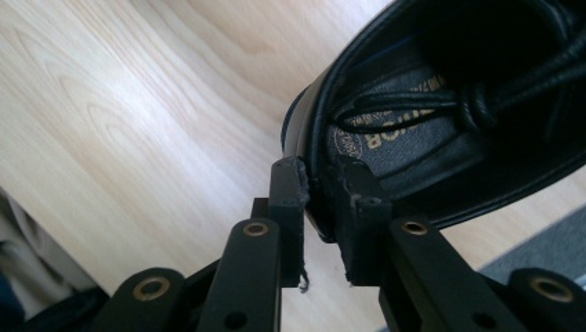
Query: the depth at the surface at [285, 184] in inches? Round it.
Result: 3
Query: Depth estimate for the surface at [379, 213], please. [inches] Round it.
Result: 3
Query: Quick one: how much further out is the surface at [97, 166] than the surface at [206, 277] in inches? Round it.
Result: 7
